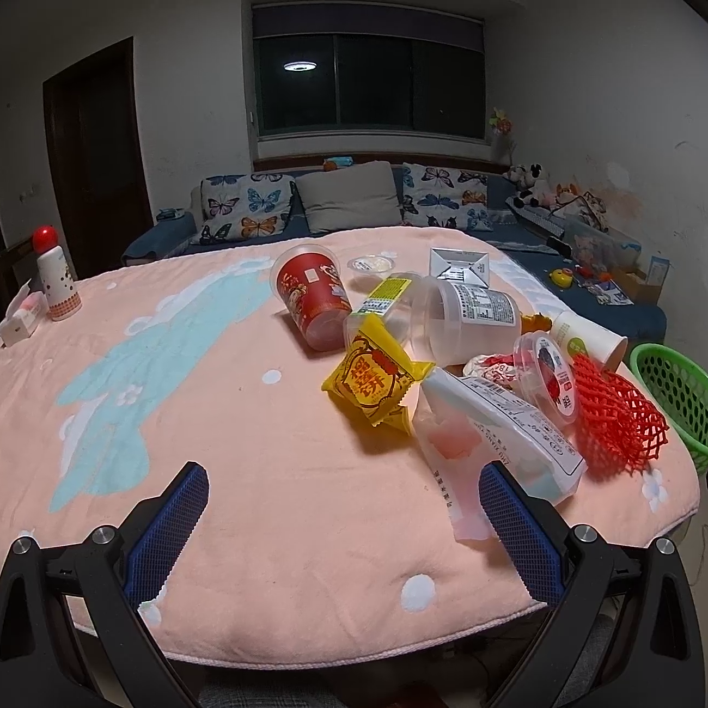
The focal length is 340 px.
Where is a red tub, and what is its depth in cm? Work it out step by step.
Position in the image: (311, 293)
Endpoints: (287, 314), (342, 283)
Size in the image = sqrt((342 - 287)**2 + (314 - 283)**2) = 63 px
Physical size ~ 6.9 cm
Depth = focal length * physical size / size in the image = 340 * 6.9 / 63 = 37.2 cm
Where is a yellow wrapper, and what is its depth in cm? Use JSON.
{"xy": [375, 381], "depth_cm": 24.2}
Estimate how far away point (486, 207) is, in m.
1.921
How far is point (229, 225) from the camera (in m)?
1.753
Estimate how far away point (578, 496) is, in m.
0.201
